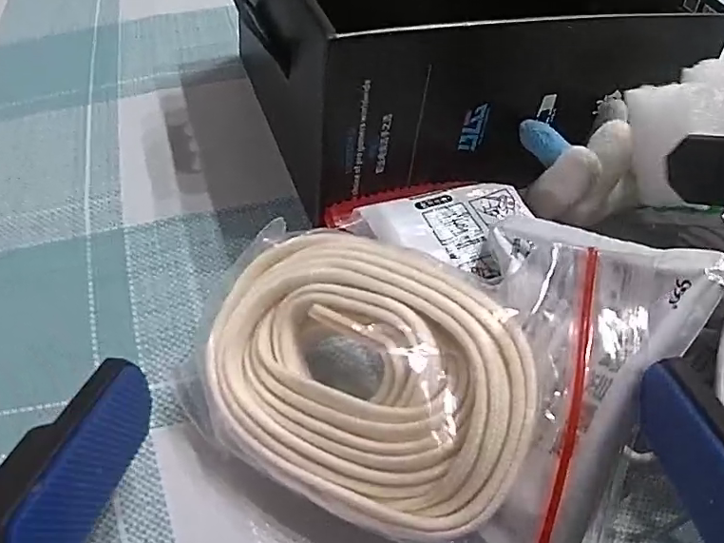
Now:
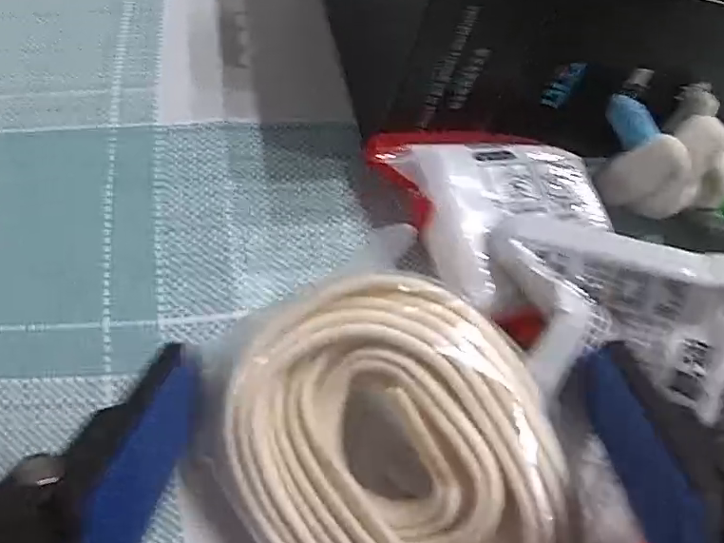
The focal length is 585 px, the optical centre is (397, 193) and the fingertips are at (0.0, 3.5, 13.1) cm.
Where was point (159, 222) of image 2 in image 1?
[134, 306]
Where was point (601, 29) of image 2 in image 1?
[497, 70]
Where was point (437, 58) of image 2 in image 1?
[348, 132]
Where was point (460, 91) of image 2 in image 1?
[379, 156]
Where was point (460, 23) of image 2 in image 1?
[360, 97]
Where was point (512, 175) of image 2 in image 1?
[452, 215]
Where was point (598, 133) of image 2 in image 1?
[523, 162]
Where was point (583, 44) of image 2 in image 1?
[483, 87]
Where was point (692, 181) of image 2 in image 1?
[612, 182]
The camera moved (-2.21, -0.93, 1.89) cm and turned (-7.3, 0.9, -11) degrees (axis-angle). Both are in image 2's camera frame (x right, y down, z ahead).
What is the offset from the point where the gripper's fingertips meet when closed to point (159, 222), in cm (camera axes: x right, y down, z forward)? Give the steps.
Same point in image 1: (134, 306)
Lens distortion: too large to triangulate
Depth ~ 14.0 cm
Right of the camera ~ -6.1 cm
Down from the camera ~ 0.7 cm
From the fingertips = (right, down, depth) - fingertips = (-6.1, 0.7, 14.0) - (0.0, 3.5, 13.1) = (-6.1, -2.8, 0.9) cm
Is that point where the fingertips would close? no
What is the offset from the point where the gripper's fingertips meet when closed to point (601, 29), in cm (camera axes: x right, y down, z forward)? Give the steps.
Same point in image 1: (497, 70)
Lens distortion: too large to triangulate
Depth ~ 14.4 cm
Right of the camera ~ 5.4 cm
Down from the camera ~ -4.3 cm
From the fingertips = (right, down, depth) - fingertips = (5.4, -4.3, 14.4) - (0.0, 3.5, 13.1) = (5.4, -7.8, 1.3) cm
Is that point where the fingertips would close? no
